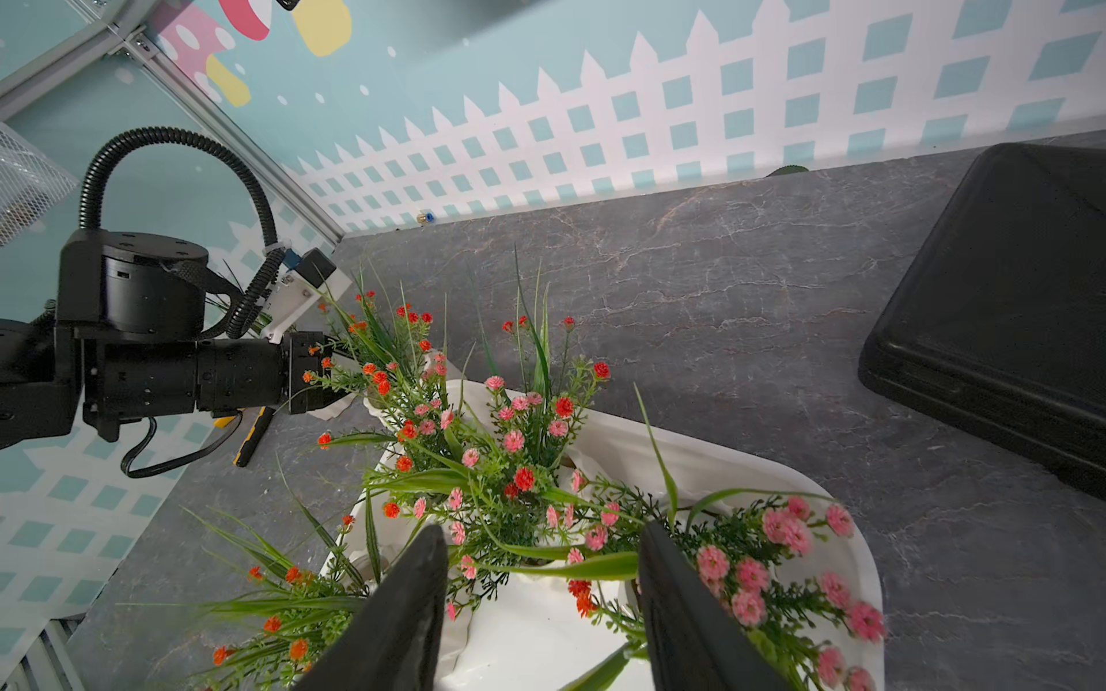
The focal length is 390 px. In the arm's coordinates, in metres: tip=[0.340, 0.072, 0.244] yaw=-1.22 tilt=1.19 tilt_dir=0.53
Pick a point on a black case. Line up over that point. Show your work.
Black case: pixel (985, 349)
Going straight down, the gripper lands at: (683, 632)
Offset right in the image ≈ 0.199 m
Offset up in the image ≈ 0.113 m
Image right, in the arm's axes = (cos(yaw), sin(yaw)) = (cos(-1.22), sin(-1.22)) = (0.344, -0.939)
Image up, in the arm's axes = (-sin(yaw), cos(yaw)) = (0.939, 0.344)
Move = offset right · image right + offset up · image up = 0.199 · (0.344, -0.939) + 0.113 · (0.939, 0.344) = (0.175, -0.148) m
Target = tip + move = (0.340, 0.072) + (0.175, -0.148) = (0.515, -0.076) m
Length of the move = √(0.175² + (-0.148)²) = 0.229 m
Already lined up (within 0.02 m)? 0.229 ≥ 0.02, so no
